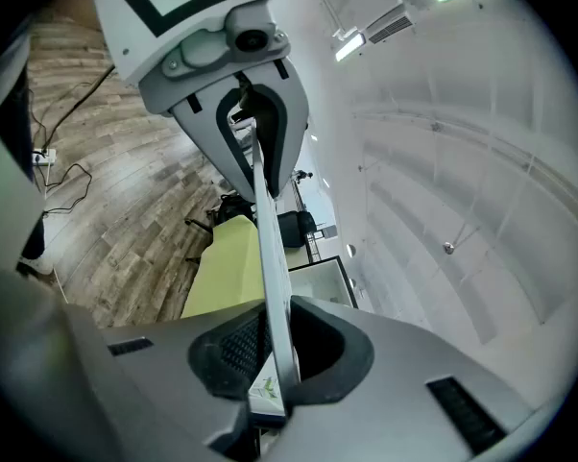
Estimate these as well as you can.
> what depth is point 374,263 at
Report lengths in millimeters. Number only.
4711
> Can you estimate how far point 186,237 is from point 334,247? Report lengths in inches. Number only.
211.8
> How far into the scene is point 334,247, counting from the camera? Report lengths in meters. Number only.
5.728
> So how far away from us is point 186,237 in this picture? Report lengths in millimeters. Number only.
1165
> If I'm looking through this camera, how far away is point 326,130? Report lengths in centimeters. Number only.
374.9
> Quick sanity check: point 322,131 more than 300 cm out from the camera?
yes
